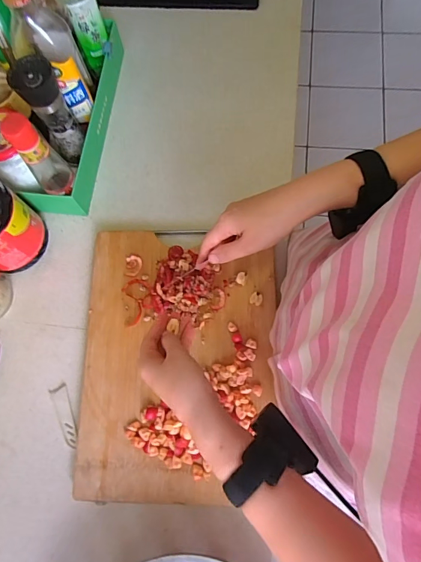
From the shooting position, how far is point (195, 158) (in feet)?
2.110

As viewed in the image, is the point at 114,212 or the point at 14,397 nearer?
the point at 14,397

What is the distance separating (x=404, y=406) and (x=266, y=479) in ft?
0.554

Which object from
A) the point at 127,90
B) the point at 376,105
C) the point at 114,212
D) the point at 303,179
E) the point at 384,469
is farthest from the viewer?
the point at 376,105

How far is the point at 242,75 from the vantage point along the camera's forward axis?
69.8cm

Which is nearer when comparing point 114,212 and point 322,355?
point 322,355

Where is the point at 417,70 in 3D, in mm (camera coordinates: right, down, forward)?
(870, -887, 1568)

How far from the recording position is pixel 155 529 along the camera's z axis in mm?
502

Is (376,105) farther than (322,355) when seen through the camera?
Yes

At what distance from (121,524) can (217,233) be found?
399mm

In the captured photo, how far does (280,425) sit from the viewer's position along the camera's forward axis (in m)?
0.390

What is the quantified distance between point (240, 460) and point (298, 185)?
26.1 centimetres

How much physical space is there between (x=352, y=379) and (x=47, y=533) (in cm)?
49.3

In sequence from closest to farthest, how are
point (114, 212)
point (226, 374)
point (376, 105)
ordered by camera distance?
point (226, 374) → point (114, 212) → point (376, 105)

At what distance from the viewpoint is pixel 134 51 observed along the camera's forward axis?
2.346 feet

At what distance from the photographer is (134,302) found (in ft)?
1.816

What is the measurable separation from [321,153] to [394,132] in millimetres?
311

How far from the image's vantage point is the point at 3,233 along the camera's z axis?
0.499 m

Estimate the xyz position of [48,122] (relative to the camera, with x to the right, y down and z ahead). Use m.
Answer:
(-0.240, -0.236, 0.540)

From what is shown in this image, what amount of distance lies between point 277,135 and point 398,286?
0.490 m

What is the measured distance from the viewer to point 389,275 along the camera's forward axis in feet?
0.806

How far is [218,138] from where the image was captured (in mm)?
659

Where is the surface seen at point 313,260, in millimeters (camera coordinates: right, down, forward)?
(111, -23, 413)
